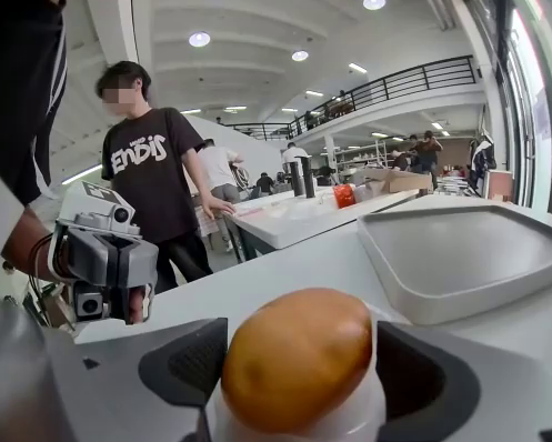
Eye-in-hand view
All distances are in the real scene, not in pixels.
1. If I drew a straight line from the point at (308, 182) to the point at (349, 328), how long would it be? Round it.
29 in
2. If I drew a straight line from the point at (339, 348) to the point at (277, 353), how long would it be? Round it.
1 in
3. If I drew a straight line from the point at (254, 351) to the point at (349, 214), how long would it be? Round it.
16 in
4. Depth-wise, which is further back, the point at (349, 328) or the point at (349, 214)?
the point at (349, 214)
